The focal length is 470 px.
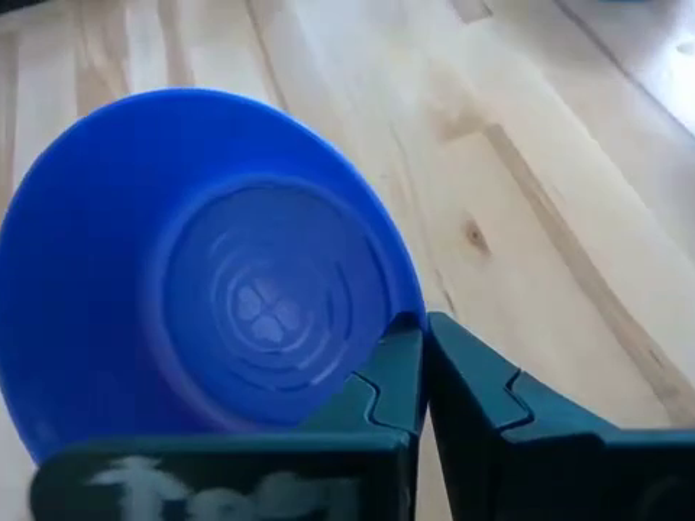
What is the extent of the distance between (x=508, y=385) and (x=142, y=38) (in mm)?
421

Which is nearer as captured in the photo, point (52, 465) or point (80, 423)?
point (52, 465)

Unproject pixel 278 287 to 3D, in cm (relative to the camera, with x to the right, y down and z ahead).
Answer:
(-2.0, 0.8, 14.4)

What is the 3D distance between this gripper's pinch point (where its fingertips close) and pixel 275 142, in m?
0.067

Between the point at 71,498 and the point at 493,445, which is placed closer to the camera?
the point at 71,498

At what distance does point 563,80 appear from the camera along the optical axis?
291 mm

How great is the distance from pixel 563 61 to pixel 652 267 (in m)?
0.155

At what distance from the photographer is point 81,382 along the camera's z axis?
138mm

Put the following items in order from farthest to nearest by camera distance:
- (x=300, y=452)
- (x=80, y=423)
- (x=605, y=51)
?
(x=605, y=51) → (x=80, y=423) → (x=300, y=452)

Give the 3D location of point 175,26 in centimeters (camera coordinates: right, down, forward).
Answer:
(-13.8, -18.9, 39.0)

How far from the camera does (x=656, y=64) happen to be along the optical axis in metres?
0.283

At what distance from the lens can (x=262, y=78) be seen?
34.0 centimetres

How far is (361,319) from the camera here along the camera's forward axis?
137 millimetres

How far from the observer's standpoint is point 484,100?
0.294 meters

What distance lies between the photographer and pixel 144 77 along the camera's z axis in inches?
14.30

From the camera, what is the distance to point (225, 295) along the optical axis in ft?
0.486

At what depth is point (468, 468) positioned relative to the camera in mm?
72

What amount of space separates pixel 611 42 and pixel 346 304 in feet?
0.941

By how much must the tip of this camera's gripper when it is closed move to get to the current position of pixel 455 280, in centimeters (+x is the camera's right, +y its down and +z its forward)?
(3.6, -0.8, 13.1)

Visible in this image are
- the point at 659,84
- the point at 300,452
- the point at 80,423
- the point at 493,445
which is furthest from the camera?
the point at 659,84

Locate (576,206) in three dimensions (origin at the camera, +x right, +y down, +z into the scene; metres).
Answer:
(0.125, -0.030, 0.246)

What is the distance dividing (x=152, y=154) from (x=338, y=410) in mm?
103

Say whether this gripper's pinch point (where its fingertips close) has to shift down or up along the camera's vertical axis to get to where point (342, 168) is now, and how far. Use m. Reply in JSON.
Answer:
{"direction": "up", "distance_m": 0.041}

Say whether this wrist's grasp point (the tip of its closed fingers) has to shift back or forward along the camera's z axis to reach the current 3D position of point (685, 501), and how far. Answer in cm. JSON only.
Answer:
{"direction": "back", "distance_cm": 7.5}

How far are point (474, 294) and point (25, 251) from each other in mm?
182

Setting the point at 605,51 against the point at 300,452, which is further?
the point at 605,51
